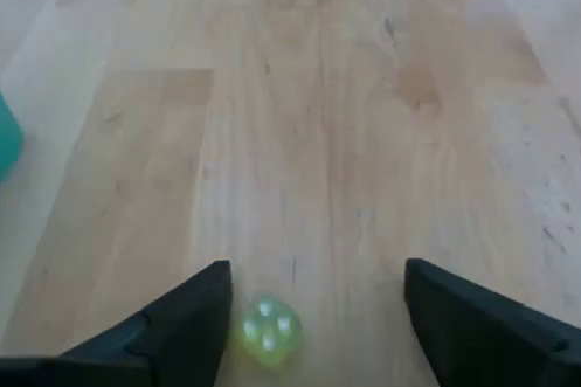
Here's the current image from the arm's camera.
<question>How far is the small yellow-green die near (271,332) from where the picture was taken?
Options: 3.6 in | 5.8 in</question>
<answer>3.6 in</answer>
<question>Grasp planning: width of the small yellow-green die near (271,332)?
Options: 1.1 in | 0.6 in</question>
<answer>0.6 in</answer>
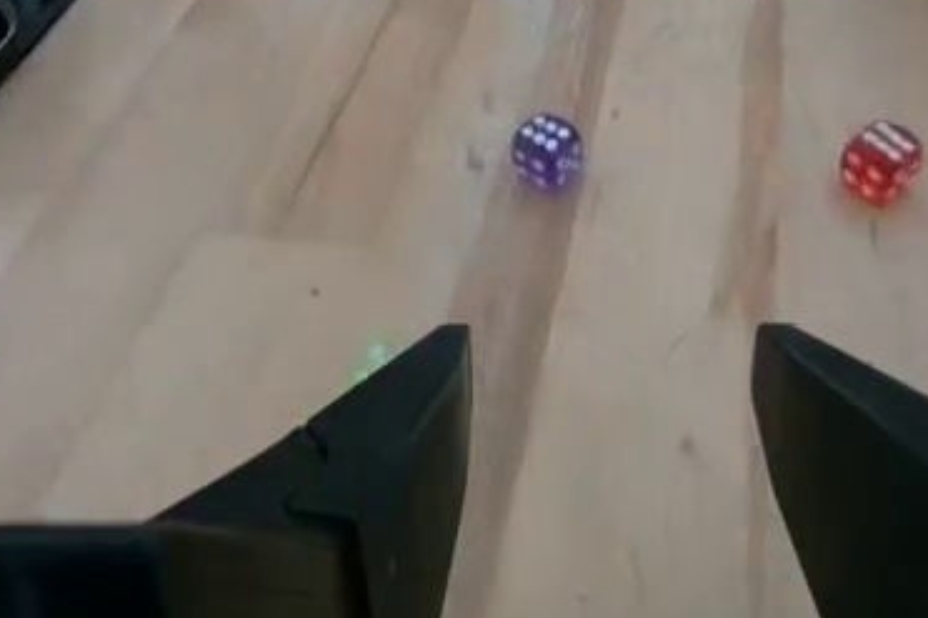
<question>How far is the red mini die near (879,161) from where the picture was taken?
Options: 7.5 in | 3.8 in</question>
<answer>7.5 in</answer>
<question>Grasp planning: width of the red mini die near (879,161)?</question>
<answer>0.8 in</answer>
